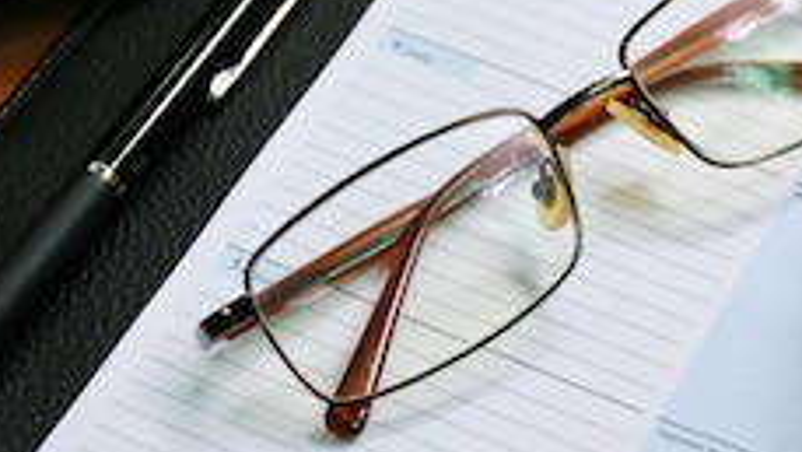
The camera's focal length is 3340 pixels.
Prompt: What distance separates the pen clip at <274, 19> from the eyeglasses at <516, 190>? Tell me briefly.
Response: Estimated: 5.9 cm.

